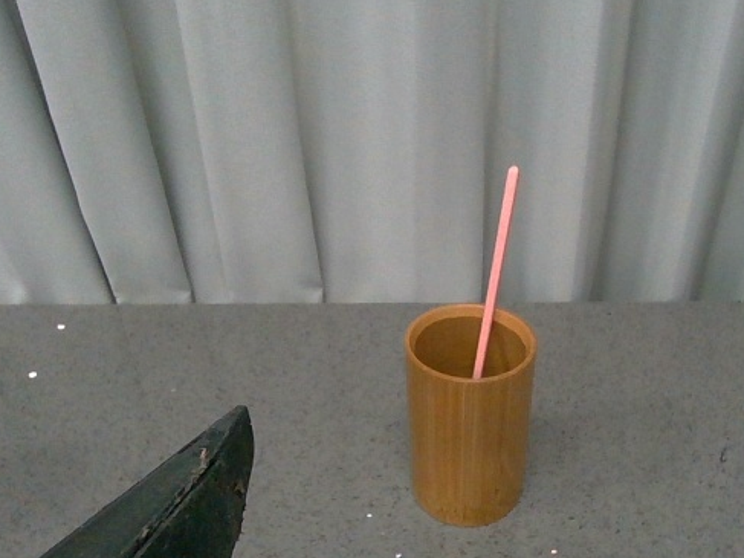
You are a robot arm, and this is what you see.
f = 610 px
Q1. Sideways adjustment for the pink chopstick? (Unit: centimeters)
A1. 3.8 centimetres to the right.

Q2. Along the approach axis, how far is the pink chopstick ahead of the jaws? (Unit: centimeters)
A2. 30.8 centimetres.

